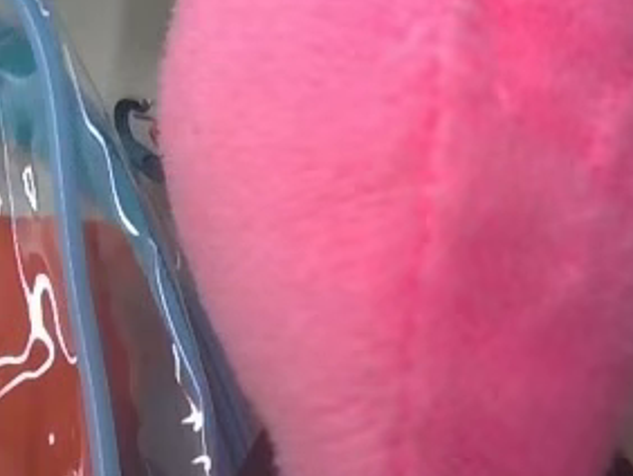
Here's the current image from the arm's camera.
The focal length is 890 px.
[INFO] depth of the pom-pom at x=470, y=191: 56 millimeters
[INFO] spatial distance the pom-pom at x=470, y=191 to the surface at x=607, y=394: 17 millimeters
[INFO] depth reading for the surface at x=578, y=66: 60 millimeters
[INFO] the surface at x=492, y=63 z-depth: 59 millimeters
